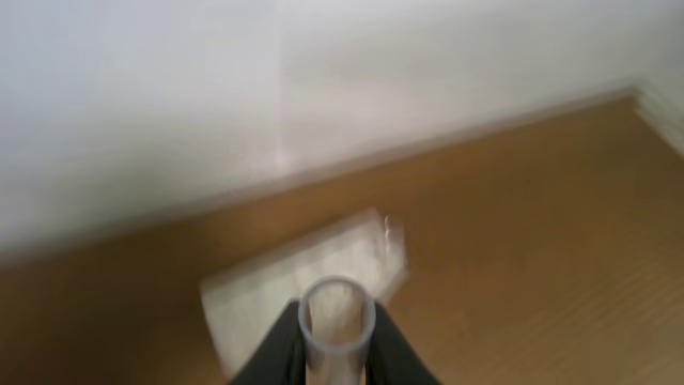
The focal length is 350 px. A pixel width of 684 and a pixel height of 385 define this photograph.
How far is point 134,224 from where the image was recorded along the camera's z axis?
419mm

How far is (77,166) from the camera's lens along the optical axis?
1.070ft

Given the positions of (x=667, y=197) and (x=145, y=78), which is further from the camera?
(x=667, y=197)

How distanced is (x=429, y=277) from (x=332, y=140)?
0.691 feet

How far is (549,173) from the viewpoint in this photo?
0.57 meters

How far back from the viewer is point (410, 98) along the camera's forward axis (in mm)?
448

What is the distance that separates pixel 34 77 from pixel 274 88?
188 millimetres

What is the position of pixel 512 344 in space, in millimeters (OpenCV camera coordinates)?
(201, 172, 391)

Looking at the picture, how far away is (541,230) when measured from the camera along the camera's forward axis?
1.618ft

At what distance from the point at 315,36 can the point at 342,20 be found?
0.095ft

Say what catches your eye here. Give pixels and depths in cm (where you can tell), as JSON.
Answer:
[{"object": "blurred rack", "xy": [277, 283], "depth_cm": 31.4}, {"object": "clear test tube", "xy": [337, 308]}]

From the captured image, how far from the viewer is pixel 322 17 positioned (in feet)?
1.02

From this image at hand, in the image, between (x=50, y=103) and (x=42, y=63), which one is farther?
(x=50, y=103)

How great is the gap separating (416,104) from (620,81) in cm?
48.9

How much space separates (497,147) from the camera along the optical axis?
589mm

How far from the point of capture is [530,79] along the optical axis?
1.727 ft

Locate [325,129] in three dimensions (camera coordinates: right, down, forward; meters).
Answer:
(-0.013, -0.079, 0.428)
